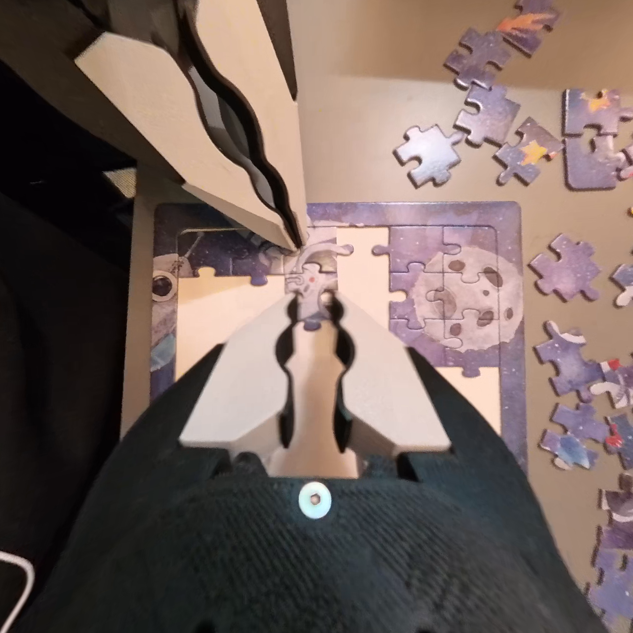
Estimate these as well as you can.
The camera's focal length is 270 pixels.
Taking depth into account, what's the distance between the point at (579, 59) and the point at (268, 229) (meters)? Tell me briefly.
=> Measured point to point, the point at (579, 59) and the point at (268, 229) are 0.215m apart.
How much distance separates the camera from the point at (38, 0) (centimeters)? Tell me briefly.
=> The distance from the camera to the point at (38, 0) is 7.1cm.
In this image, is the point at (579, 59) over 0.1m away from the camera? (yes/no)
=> Yes.
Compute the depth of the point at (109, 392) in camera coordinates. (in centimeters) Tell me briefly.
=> Measured from the camera, the point at (109, 392) is 15.6cm away.
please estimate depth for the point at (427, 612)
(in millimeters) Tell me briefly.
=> Looking through the camera, the point at (427, 612) is about 38mm away.
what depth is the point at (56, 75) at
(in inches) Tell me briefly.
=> The distance from the camera to the point at (56, 75) is 3.1in.
